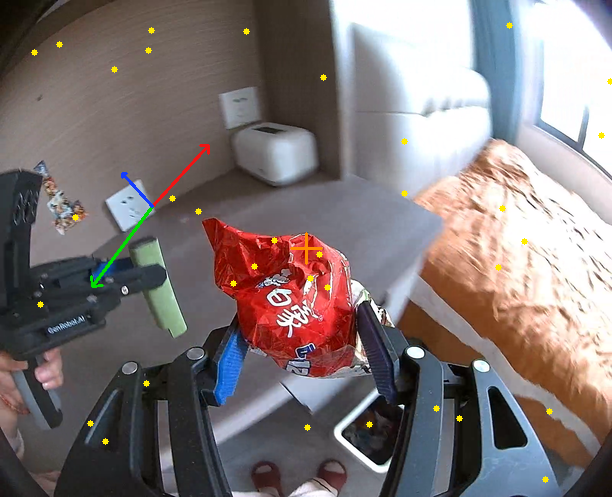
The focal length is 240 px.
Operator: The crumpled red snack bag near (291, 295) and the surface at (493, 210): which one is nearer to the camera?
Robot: the crumpled red snack bag near (291, 295)
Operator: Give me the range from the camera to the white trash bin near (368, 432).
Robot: approx. 25.4 inches
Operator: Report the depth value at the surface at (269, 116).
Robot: approx. 18.4 inches
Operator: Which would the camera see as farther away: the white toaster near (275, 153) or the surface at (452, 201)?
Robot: the surface at (452, 201)
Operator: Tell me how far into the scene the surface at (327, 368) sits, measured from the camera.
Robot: approx. 4.2 inches
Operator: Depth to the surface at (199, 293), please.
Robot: approx. 10.2 inches
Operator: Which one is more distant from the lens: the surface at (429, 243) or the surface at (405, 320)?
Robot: the surface at (405, 320)
